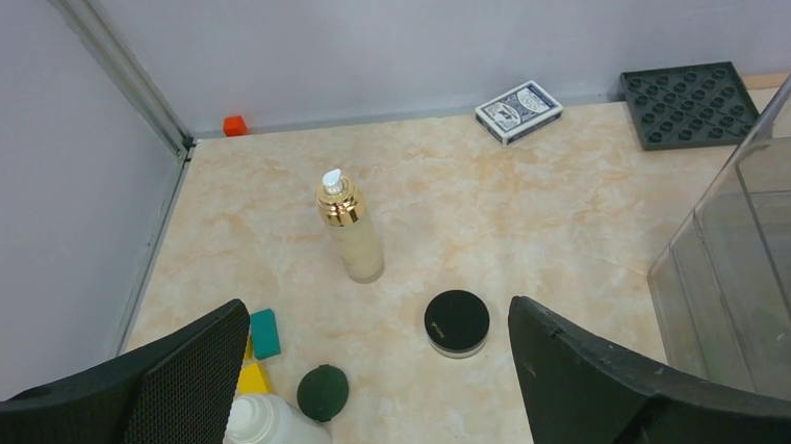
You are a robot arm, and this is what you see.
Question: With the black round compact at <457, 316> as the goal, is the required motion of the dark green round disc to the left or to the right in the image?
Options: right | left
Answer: right

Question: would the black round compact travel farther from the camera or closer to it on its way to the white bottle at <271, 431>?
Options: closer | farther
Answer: closer

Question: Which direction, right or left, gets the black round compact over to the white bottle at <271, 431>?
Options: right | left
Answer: left

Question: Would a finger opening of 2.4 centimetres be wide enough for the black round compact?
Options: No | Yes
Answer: No

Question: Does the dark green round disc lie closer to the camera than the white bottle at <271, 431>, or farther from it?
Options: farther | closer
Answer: farther

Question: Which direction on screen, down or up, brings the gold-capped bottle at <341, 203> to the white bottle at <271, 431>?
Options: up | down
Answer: down

